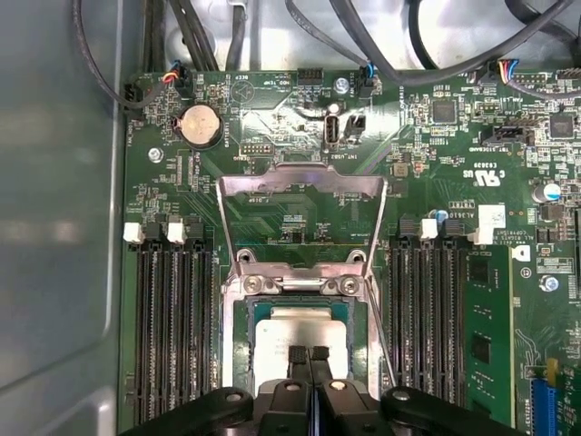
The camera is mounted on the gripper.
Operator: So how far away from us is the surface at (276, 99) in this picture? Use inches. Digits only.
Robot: 7.2
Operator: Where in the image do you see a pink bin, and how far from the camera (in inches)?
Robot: not visible
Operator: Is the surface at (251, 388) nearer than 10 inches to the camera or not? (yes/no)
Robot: yes
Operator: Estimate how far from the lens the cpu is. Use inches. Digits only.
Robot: 6.6
